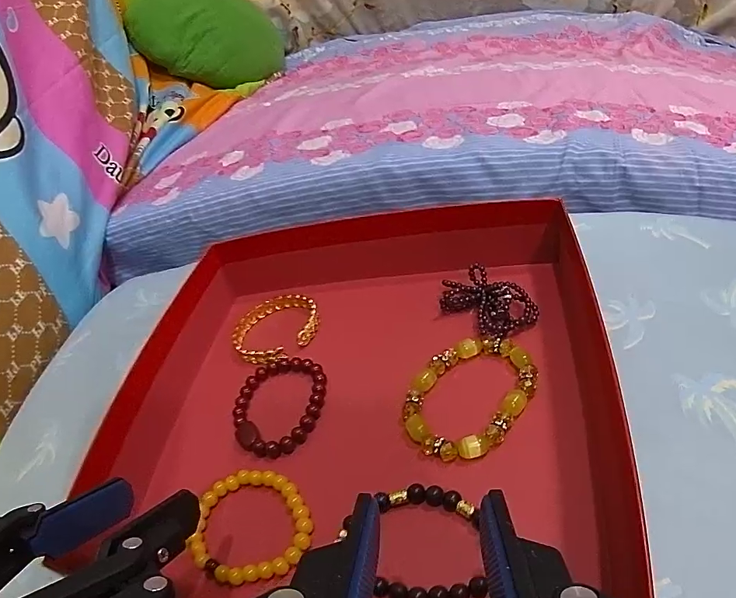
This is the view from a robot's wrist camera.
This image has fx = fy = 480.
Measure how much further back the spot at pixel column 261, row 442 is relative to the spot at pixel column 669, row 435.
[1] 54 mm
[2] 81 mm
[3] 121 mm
[1] 54 mm
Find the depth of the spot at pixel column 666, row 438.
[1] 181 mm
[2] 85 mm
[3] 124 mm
[1] 181 mm
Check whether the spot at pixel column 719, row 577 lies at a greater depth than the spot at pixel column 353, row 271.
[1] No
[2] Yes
[1] No
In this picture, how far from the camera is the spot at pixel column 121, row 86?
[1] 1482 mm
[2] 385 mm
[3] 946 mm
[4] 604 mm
[4] 604 mm
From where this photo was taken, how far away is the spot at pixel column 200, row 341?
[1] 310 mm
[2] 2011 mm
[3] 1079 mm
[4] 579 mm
[1] 310 mm
